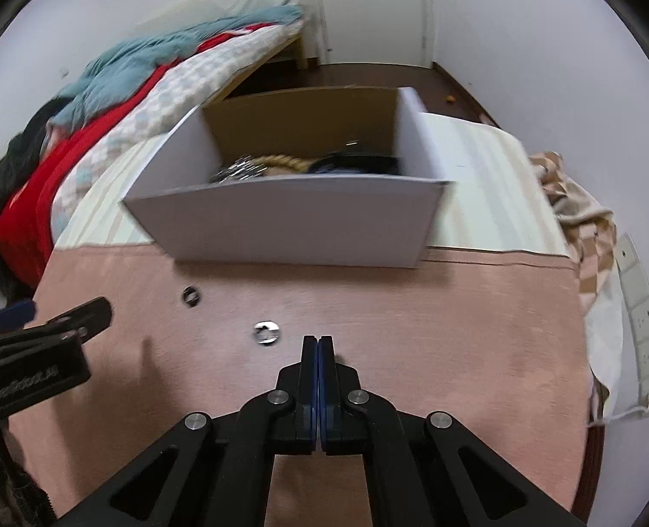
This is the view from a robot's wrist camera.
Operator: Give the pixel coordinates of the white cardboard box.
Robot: (285, 216)
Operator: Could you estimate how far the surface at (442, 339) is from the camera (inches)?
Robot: 5.3 inches from the camera.
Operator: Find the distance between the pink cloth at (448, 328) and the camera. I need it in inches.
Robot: Roughly 5.4 inches.
